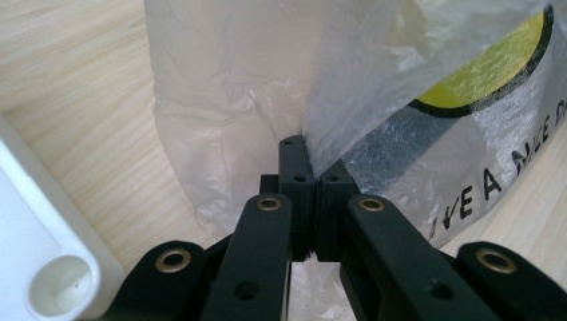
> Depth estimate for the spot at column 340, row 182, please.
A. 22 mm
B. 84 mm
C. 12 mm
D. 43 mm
B
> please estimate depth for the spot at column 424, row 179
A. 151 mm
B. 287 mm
A
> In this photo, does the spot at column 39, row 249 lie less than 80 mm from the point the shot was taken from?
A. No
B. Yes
A
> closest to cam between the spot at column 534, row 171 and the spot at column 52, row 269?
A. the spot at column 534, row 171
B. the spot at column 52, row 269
B
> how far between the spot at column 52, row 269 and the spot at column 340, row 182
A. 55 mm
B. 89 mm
B
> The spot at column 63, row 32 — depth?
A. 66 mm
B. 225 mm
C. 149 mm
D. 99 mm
B
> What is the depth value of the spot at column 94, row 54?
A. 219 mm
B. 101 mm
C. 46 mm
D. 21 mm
A
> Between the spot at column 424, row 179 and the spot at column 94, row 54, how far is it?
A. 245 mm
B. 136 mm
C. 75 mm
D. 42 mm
A
